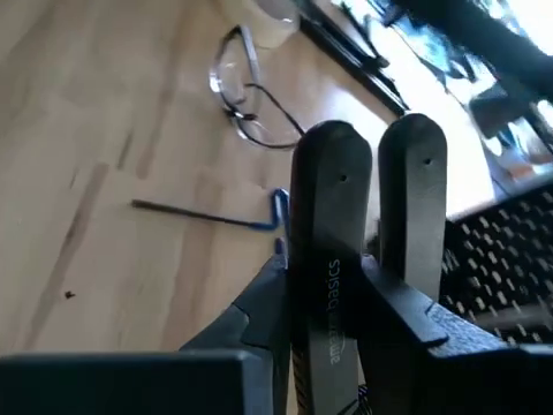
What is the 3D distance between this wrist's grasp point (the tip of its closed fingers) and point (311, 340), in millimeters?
22

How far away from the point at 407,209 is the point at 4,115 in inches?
11.57

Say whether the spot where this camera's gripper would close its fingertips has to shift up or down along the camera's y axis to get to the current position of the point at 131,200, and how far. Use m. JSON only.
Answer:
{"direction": "up", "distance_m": 0.025}

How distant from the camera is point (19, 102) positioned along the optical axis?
0.281 meters

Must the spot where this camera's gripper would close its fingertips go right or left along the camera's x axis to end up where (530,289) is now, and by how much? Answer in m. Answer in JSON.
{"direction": "right", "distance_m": 0.256}

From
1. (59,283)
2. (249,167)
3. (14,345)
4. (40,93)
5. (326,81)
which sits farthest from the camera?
(326,81)

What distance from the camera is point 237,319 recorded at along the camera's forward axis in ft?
0.222

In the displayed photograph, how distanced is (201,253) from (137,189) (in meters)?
0.077

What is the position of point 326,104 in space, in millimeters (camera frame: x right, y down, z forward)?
(80, -164, 590)

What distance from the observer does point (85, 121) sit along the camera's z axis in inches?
12.23

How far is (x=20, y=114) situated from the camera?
0.911 feet

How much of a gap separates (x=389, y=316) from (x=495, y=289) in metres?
0.413

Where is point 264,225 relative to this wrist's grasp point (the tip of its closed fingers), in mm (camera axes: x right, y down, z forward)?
(-26, 0, 289)

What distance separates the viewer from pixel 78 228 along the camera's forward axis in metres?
0.274

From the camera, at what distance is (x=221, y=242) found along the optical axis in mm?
355

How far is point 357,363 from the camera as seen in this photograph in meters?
0.099

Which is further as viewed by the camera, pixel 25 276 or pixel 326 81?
pixel 326 81

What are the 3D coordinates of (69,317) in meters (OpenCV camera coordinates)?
(-0.137, 0.073, 0.248)

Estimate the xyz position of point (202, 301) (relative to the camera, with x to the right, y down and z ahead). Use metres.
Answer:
(-0.063, 0.080, 0.318)

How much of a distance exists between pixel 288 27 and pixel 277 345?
0.539 m

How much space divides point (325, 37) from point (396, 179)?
2.007 ft

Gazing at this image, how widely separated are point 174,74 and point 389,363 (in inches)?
15.36

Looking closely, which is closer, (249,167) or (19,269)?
(19,269)

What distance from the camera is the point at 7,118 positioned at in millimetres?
271

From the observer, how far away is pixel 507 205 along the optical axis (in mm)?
445

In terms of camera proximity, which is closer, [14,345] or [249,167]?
[14,345]

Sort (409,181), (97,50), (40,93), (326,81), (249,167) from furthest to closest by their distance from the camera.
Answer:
(326,81), (249,167), (97,50), (40,93), (409,181)
